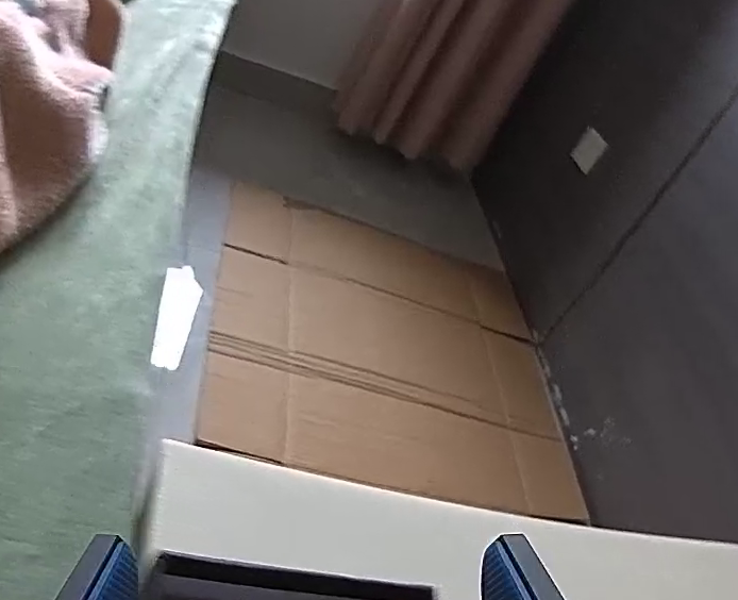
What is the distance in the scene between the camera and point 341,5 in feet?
5.110

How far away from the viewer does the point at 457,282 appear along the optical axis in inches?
56.27

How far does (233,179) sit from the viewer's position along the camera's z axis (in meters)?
1.339

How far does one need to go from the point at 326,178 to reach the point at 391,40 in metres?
0.367

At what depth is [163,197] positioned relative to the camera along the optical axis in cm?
43.9

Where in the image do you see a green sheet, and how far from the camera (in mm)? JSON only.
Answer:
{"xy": [46, 379], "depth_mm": 277}

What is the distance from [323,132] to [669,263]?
961mm

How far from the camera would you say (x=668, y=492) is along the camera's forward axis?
3.015 feet

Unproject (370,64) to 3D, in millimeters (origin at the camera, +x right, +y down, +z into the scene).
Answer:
(12, -573, 1522)

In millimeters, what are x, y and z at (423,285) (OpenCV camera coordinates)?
(114, -30, 1358)

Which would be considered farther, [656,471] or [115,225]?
[656,471]

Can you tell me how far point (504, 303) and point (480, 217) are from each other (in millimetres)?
354

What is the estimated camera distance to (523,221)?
1.551 metres

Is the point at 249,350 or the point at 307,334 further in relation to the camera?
the point at 307,334

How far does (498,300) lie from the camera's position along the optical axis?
57.28 inches

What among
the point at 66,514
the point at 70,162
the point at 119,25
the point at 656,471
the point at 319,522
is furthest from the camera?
the point at 656,471

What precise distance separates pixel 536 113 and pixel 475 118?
161mm

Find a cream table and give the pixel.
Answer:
(599,592)

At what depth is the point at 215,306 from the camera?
1.034 metres
